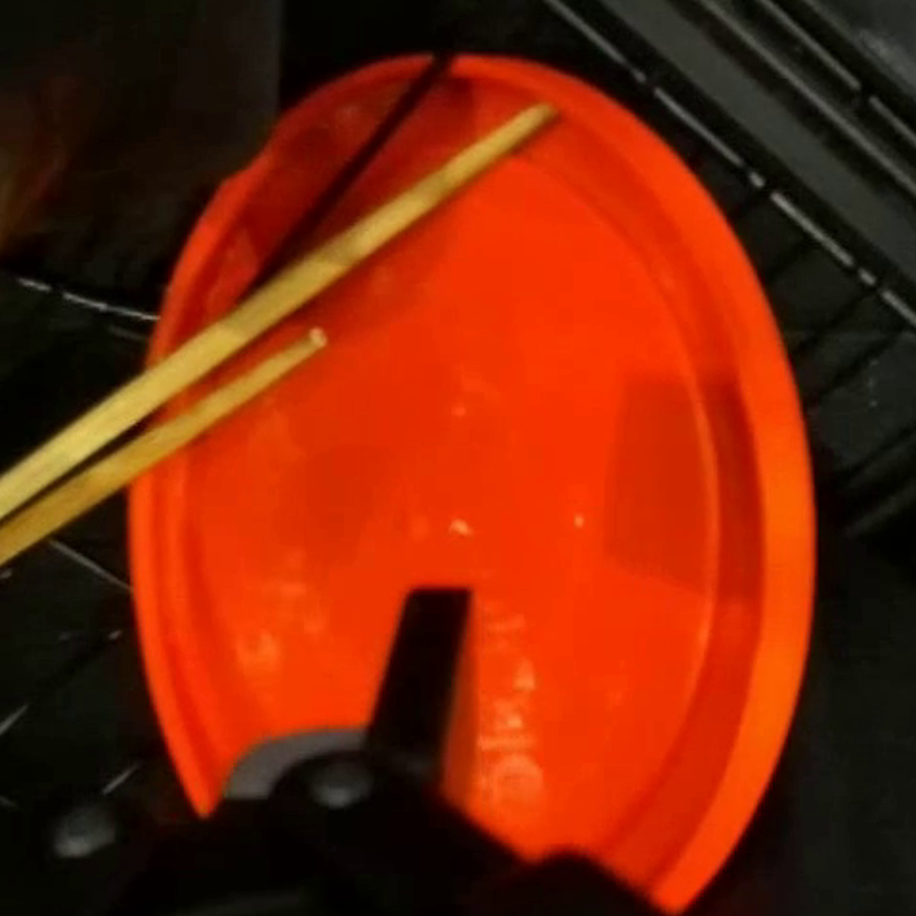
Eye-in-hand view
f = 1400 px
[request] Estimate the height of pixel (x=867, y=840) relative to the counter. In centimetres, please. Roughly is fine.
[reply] 13 centimeters
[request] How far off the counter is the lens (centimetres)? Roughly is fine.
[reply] 26 centimeters
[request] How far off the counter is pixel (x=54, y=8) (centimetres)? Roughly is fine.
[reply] 8 centimeters
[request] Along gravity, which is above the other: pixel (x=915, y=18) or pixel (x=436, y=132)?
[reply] pixel (x=436, y=132)
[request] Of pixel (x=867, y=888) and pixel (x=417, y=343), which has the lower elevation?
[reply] pixel (x=417, y=343)
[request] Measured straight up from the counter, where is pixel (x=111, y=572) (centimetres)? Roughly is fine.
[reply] 4 centimeters
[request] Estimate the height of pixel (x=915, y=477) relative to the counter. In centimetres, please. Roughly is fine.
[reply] 4 centimeters
